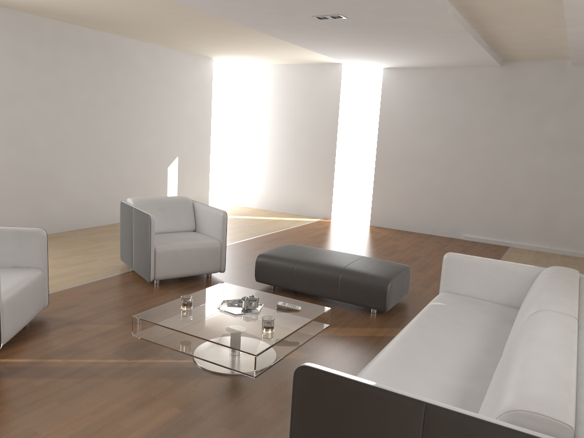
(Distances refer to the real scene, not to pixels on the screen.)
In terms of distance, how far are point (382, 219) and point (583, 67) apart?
3.47 m

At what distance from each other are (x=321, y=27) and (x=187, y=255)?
8.71 ft

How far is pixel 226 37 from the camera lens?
652 cm

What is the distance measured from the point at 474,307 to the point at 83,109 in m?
5.43

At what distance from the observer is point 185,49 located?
305 inches

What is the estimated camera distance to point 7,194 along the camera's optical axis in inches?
229

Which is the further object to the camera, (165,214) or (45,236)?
(165,214)

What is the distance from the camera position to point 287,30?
5.42 metres

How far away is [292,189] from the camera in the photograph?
8977 mm

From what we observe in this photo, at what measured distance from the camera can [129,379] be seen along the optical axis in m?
2.89

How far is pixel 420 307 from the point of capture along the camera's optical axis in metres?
4.42

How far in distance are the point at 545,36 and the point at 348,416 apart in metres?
5.14

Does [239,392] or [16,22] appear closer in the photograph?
[239,392]

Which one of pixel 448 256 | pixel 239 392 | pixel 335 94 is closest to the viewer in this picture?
pixel 239 392

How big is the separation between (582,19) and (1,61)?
5.77 m

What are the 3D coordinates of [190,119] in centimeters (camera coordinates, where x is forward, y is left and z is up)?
(833, 168, 164)

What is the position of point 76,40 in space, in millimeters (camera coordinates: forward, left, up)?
(6323, 2699, 2228)

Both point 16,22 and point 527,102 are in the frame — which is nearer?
point 16,22

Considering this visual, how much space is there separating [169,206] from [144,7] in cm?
202

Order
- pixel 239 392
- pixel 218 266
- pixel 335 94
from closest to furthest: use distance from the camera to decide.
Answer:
pixel 239 392 < pixel 218 266 < pixel 335 94

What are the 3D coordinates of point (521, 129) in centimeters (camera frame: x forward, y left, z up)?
(705, -320, 124)

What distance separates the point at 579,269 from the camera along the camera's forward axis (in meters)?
6.16

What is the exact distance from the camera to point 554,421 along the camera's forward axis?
4.67 feet
